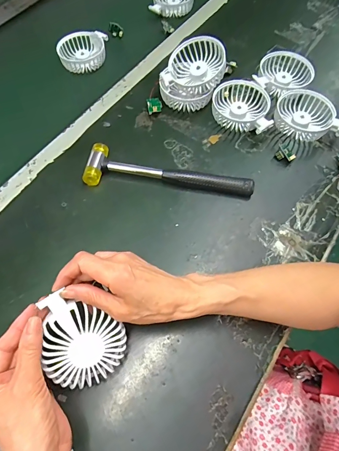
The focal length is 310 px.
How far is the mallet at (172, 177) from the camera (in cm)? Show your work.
Opposite edges: (83, 170), (254, 183)
True size ≈ 24.6 cm
Size in the image = √((254 − 83)² + (183 − 170)²) = 171 px
Distance = focal length × true size / size in the image = 310 × 24.6 / 171 = 44.6 cm
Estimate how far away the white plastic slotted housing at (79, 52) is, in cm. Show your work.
Opposite edges: (56, 51), (105, 51)
True size ≈ 9.7 cm
Size in the image = 105 − 56 = 49 px
Distance = focal length × true size / size in the image = 310 × 9.7 / 49 = 61.4 cm
